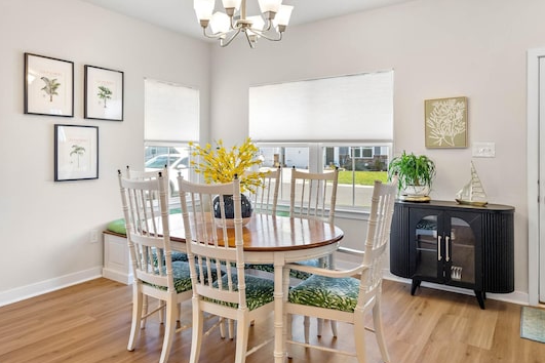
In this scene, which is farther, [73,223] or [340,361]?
[73,223]

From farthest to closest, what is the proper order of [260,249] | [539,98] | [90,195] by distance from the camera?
[90,195], [539,98], [260,249]

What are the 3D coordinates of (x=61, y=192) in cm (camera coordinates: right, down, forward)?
(-202, 10, 366)

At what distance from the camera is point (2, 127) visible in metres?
3.18

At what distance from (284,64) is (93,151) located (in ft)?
7.78

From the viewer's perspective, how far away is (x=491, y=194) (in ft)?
11.6

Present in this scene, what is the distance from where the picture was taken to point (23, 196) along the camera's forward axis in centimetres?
336

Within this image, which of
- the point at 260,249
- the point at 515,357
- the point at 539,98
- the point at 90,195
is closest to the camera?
the point at 260,249

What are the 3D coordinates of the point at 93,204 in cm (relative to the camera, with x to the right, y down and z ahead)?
(-184, 24, 396)

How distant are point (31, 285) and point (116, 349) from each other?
1480 mm

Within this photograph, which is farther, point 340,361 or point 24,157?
point 24,157

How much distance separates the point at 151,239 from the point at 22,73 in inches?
85.6

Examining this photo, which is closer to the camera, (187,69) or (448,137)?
(448,137)

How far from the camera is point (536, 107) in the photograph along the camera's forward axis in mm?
3317

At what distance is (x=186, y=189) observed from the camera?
207 cm

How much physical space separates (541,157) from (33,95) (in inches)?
173

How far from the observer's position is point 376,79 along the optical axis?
13.3ft

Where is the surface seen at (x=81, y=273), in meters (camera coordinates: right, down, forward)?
(-1.91, 0.92, 3.85)

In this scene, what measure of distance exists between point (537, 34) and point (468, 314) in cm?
238

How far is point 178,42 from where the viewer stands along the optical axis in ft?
15.6

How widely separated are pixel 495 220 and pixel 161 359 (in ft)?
8.95

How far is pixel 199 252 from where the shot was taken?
2.15 meters

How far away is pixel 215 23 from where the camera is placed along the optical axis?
8.84ft
